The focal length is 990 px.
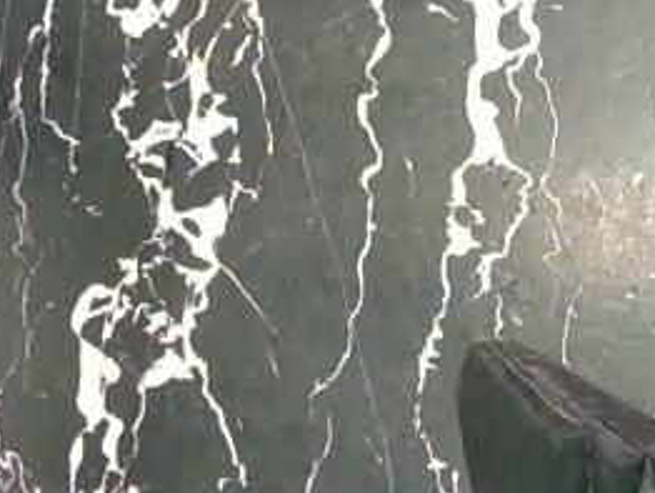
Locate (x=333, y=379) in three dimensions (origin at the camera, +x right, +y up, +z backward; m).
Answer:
(0.001, -0.042, -0.316)

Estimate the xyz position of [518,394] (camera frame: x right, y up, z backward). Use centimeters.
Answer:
(2.3, -1.8, -12.4)

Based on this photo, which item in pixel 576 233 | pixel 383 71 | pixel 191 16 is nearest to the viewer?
pixel 576 233

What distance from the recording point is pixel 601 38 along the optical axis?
297mm

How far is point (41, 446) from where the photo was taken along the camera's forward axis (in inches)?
13.90

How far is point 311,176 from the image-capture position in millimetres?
326

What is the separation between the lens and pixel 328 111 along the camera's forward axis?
1.067 feet

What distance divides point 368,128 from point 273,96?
0.119ft

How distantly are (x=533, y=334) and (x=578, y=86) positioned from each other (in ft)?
0.242

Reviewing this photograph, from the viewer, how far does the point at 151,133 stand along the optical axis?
34.9 centimetres

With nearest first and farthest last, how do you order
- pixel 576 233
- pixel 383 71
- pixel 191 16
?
1. pixel 576 233
2. pixel 383 71
3. pixel 191 16

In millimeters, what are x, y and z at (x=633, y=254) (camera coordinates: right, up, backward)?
(86, -2, -288)

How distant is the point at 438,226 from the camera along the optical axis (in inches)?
12.15

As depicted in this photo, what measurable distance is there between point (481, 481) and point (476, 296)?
163 mm

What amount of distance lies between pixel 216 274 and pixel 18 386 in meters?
0.092

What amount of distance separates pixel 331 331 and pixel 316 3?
109mm

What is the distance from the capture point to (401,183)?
0.314 m

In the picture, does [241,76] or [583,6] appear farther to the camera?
[241,76]

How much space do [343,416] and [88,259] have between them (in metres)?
0.112

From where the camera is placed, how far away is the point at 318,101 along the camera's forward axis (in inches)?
12.88

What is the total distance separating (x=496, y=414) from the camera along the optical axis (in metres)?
0.132

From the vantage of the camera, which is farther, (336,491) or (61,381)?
(61,381)

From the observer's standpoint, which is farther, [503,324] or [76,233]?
[76,233]
